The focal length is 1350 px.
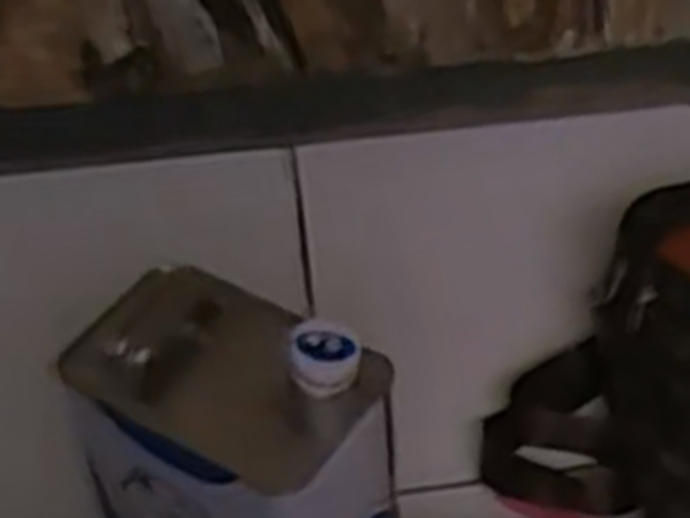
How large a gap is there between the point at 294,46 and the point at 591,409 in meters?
0.400

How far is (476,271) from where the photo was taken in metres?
1.218

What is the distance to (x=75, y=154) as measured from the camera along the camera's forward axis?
46.34 inches

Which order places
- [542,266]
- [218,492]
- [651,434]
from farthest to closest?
[542,266], [651,434], [218,492]

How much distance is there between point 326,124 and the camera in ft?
3.881

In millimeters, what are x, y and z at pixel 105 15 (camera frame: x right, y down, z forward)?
(-191, -196, 1095)

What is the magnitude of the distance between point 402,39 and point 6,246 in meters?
0.395

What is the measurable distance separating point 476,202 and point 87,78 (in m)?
0.353

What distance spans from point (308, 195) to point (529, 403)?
336 mm

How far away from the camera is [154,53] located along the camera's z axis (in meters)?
1.127

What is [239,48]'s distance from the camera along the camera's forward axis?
3.723 ft

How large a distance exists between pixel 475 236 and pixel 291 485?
0.561 m

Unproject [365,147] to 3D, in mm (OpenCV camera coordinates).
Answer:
(18, -99, 1192)

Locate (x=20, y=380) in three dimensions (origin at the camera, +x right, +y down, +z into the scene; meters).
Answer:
(-0.298, 0.112, 1.271)

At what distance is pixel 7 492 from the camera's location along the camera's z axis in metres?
1.300

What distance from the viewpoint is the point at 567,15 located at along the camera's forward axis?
1148 mm

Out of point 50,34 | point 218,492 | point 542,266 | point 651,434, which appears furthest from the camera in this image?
point 542,266

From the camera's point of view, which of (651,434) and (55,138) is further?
(55,138)

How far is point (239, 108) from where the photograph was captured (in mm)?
1168

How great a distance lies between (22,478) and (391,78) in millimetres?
517

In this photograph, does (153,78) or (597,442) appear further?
(153,78)

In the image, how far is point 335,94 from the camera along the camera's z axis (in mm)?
1169
